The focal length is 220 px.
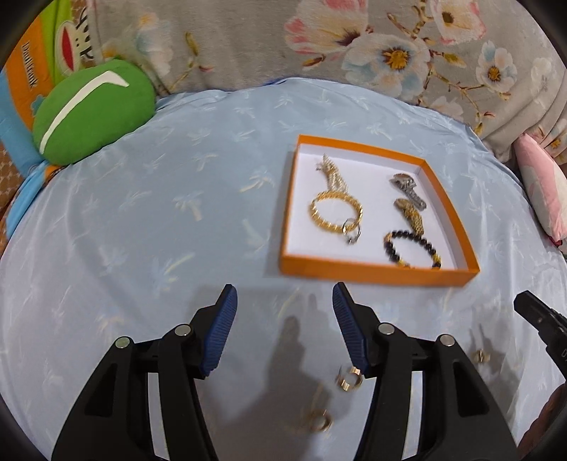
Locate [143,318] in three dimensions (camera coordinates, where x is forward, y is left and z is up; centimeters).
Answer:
(14.5, 11.7, -7.4)

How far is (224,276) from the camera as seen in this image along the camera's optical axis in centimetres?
17.9

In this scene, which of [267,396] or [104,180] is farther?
[104,180]

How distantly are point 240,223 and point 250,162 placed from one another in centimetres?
11.3

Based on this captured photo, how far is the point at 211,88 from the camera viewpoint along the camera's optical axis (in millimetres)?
447

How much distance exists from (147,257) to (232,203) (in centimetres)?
10.9

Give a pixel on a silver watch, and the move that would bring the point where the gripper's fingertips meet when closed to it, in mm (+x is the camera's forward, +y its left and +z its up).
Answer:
[407, 186], offset (128, -169, 95)

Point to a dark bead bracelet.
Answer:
(413, 248)

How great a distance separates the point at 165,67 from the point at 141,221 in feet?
1.485

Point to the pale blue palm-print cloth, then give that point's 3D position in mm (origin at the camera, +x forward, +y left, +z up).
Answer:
(142, 220), at (213, 162, 12)

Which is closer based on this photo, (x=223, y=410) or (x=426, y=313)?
(x=223, y=410)

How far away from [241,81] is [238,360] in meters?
0.557

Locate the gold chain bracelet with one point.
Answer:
[335,211]

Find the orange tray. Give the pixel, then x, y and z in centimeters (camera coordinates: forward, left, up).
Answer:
(375,273), at (16.6, -7.6, -3.6)

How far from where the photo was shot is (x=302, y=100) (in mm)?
402

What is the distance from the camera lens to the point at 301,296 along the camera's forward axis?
17.2cm

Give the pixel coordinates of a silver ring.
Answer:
(352, 236)

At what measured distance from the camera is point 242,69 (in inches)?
16.22

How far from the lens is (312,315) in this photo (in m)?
0.161

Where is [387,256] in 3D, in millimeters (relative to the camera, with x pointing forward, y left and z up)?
(200, -104, -26)

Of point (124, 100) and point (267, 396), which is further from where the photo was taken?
point (124, 100)

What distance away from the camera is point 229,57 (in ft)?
1.249

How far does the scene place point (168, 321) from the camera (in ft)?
0.482
